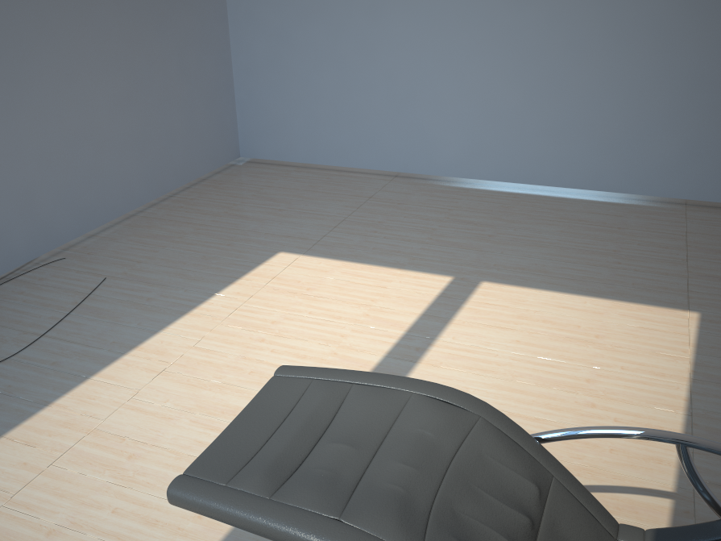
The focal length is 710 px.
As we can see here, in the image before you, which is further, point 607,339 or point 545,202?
point 545,202

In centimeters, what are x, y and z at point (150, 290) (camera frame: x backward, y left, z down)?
(-433, 128, 12)

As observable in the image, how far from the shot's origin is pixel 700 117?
5.30 metres

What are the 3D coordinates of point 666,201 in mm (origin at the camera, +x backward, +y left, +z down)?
(-5618, -2399, -543)

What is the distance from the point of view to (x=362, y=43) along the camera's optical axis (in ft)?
19.8

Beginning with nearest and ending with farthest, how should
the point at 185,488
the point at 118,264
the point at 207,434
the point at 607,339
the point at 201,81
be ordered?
the point at 185,488
the point at 207,434
the point at 607,339
the point at 118,264
the point at 201,81

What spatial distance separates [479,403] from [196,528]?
1.18m

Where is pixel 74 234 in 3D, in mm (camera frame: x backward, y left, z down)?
(-5015, 2013, -255)

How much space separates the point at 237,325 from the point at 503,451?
7.39 feet

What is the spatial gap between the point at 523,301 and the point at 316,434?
8.02ft

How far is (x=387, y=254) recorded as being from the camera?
4776 millimetres

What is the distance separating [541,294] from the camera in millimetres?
4186

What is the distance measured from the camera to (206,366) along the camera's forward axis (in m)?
3.53

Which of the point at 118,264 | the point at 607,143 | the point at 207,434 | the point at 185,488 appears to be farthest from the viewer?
the point at 607,143

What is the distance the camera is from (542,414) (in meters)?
3.12

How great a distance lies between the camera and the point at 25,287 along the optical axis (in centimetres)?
440

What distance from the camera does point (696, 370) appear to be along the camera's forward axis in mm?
3418

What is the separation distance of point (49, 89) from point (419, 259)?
8.69 feet

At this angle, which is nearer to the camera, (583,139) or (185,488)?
(185,488)

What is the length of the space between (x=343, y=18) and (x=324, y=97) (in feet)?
2.30

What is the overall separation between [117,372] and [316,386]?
1757 millimetres

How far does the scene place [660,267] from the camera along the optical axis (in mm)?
4507

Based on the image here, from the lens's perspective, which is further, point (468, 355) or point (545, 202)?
point (545, 202)
